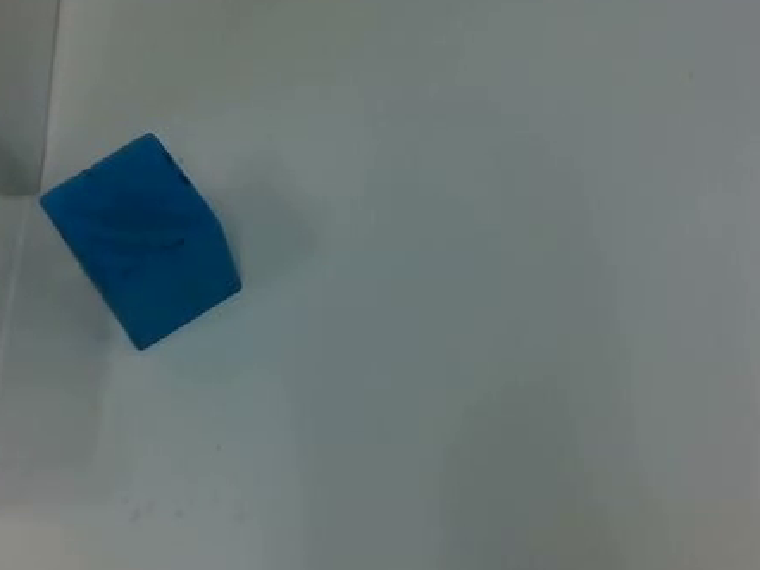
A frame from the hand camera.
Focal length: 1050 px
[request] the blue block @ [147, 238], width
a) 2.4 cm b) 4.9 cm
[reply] b) 4.9 cm
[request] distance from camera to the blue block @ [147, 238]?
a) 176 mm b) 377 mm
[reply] b) 377 mm
